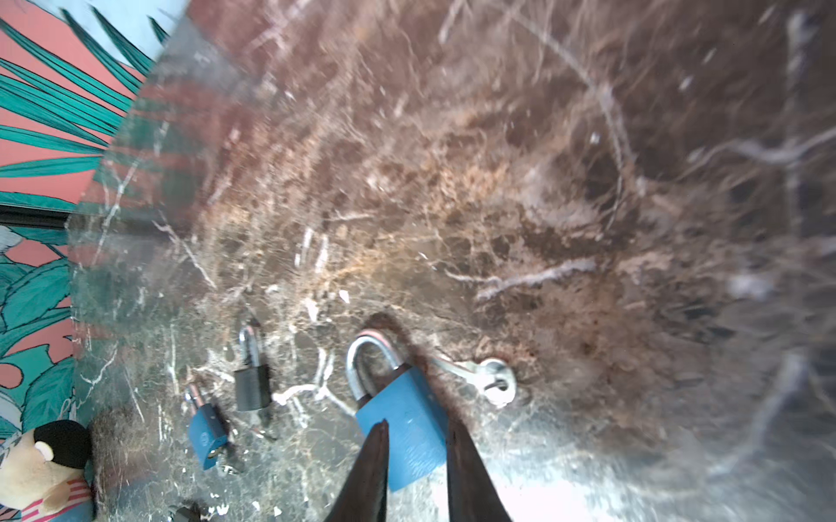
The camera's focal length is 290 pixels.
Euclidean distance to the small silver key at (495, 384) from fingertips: 5.0 centimeters
